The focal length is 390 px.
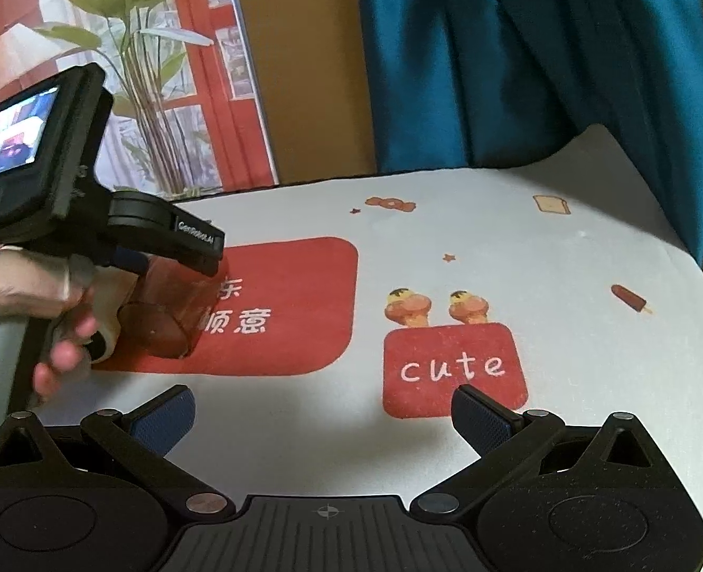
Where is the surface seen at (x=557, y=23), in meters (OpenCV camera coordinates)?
(0.208, -0.257, 0.285)

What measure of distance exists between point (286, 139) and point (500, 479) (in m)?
0.693

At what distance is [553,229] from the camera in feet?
1.192

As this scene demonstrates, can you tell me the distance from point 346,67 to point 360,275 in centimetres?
32.3

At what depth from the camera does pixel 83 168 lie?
0.476 ft

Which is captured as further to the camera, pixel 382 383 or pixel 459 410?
pixel 382 383

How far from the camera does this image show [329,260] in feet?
1.216

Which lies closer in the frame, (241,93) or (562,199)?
(562,199)

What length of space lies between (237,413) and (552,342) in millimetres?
224

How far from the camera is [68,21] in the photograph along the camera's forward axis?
483 millimetres

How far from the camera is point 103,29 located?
0.518 meters

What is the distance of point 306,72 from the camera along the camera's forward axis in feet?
1.764

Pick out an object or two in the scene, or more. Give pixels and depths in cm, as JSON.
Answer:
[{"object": "table mat", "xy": [578, 264], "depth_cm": 31.6}, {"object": "teal curtain", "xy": [526, 42], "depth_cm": 33.9}, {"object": "cup", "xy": [168, 316], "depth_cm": 27.0}]

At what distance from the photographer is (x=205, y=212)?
1.648 feet

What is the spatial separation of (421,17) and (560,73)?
166 mm

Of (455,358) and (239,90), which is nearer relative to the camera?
(455,358)

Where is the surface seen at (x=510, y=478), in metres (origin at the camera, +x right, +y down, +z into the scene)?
(0.031, 0.036, 0.065)

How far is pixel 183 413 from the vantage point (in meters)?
0.113
